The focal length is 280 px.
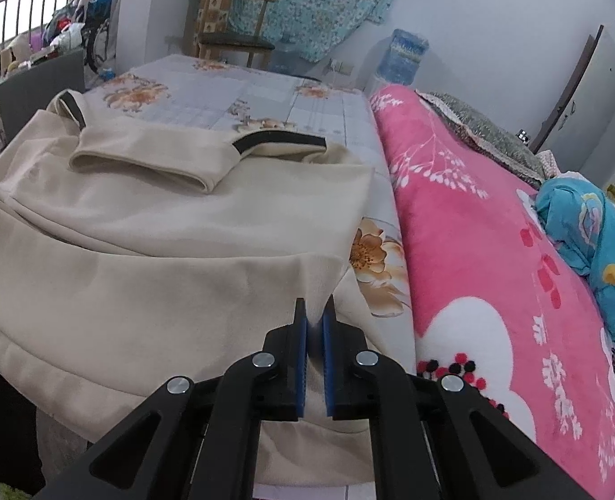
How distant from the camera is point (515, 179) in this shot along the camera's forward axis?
603mm

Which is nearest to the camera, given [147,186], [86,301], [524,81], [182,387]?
[182,387]

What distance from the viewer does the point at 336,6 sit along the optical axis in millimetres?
1315

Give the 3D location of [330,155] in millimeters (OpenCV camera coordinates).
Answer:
(28, -114, 321)

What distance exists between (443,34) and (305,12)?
0.970 metres

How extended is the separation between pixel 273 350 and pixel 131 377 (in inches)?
4.37

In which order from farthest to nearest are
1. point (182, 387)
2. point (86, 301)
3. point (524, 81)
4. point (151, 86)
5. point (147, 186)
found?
point (524, 81) → point (151, 86) → point (147, 186) → point (86, 301) → point (182, 387)

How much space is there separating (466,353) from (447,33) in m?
2.086

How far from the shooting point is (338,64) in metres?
1.644

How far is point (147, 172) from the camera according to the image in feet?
0.780

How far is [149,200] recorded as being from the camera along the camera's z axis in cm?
21.7

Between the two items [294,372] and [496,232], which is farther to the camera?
[496,232]

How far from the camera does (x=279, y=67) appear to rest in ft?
5.372

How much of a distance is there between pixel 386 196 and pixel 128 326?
0.299m

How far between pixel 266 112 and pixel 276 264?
0.363m

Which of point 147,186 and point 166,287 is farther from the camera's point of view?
point 147,186

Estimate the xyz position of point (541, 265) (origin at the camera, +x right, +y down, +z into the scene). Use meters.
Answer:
(0.372, 0.029, 0.324)

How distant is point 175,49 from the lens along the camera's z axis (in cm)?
142.1

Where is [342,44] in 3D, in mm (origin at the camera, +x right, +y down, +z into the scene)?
(241, -1428, 1526)

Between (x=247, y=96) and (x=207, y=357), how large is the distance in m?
0.475

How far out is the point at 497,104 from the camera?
154.4 centimetres

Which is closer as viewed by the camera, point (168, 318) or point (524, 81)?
point (168, 318)

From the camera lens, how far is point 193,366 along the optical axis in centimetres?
13.9
